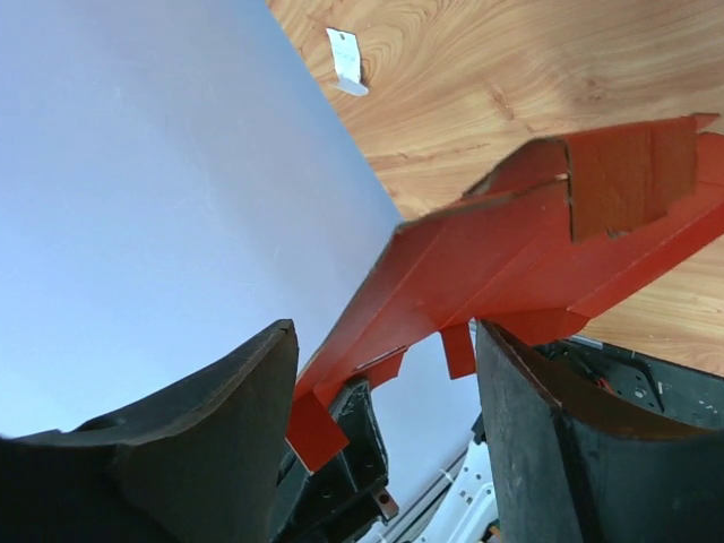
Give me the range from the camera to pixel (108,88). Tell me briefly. Approximately 62.6 cm.
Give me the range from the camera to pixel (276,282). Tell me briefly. Approximately 73.6 cm.
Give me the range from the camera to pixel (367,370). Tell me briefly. Approximately 25.3 cm.
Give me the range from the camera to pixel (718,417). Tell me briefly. Approximately 43.3 cm.
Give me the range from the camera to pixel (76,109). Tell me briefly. Approximately 61.6 cm.
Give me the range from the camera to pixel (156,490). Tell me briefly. Approximately 6.0 cm.
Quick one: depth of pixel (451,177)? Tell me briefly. Roughly 54.3 cm.
